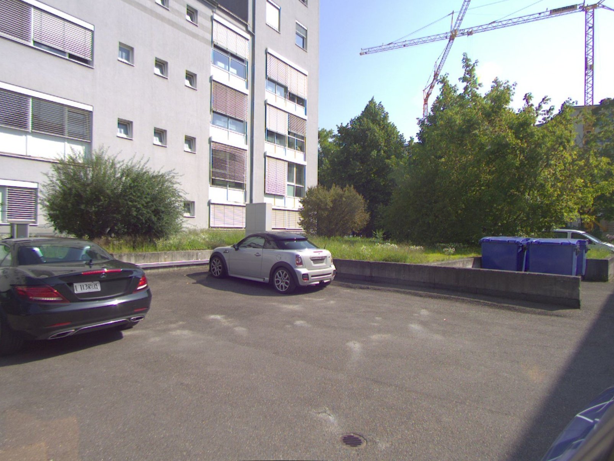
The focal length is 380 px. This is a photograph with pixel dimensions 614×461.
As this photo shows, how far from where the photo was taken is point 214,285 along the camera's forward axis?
9273 mm

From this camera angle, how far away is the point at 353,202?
68.8ft

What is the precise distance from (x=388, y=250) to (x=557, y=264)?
16.3 feet

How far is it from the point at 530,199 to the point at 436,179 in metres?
3.75

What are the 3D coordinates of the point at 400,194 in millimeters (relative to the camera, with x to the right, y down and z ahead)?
(4481, -1658, 18708)

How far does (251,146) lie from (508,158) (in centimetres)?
1292

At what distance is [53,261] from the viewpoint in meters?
4.50

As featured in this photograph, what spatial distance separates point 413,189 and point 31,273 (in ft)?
51.4

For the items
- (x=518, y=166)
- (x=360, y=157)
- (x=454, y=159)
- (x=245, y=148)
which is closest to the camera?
(x=518, y=166)

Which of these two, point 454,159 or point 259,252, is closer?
point 259,252

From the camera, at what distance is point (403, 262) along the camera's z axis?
9.67 m

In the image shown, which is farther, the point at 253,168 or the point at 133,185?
the point at 253,168

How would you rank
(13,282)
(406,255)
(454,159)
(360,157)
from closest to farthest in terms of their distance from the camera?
1. (13,282)
2. (406,255)
3. (454,159)
4. (360,157)

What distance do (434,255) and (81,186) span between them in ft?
33.9

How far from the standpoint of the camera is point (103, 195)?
10085mm

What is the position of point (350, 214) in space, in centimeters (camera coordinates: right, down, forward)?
(235, -84, 2085)

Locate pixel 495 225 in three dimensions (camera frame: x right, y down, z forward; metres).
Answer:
(8.71, -0.23, 18.21)

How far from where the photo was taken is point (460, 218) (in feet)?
56.7

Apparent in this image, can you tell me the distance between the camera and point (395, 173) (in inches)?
764

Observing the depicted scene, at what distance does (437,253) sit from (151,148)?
41.0ft

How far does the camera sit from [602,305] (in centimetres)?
802

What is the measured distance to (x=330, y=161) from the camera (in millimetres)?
34436

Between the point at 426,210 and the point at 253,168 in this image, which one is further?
the point at 253,168
